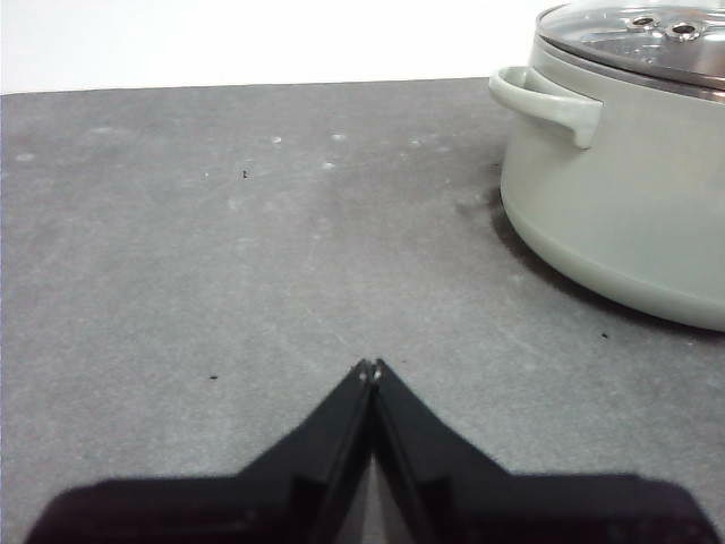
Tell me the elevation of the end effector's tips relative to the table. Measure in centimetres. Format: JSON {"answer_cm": 10.8}
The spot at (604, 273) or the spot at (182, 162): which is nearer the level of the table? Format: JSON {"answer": "spot at (182, 162)"}
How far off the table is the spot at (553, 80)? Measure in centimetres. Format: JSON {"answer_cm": 12.5}
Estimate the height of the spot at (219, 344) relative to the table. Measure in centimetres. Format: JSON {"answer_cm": 0.0}
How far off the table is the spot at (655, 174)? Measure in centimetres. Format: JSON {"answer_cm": 9.8}
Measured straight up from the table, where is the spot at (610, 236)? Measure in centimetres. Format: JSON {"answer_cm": 5.8}
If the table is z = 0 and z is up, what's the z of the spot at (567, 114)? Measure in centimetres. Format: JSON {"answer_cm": 11.8}
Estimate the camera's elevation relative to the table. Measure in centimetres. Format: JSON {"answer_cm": 20.7}
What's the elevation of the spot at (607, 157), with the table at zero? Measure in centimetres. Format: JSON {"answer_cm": 9.9}
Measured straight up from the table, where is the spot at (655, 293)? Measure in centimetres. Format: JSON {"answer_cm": 3.5}
